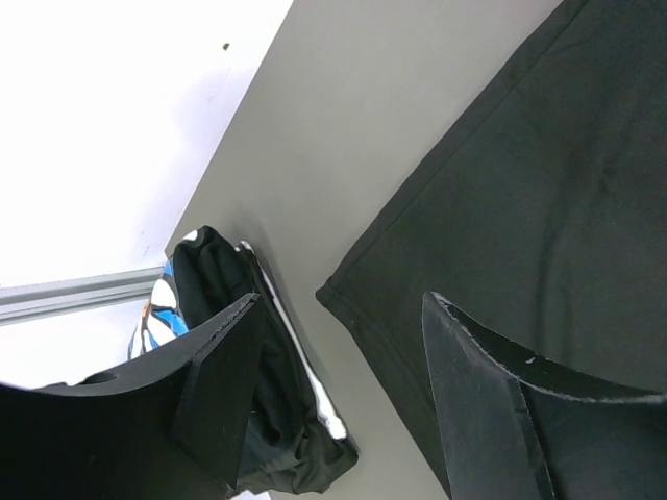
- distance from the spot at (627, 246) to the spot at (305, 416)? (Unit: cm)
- roughly 24.7 cm
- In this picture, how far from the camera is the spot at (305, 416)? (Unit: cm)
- roughly 32.1 cm
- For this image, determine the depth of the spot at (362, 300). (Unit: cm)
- roughly 29.5 cm
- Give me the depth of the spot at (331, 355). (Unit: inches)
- roughly 13.1 in
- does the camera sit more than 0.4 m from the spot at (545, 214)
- no
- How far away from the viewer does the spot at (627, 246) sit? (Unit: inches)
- roughly 7.4 in
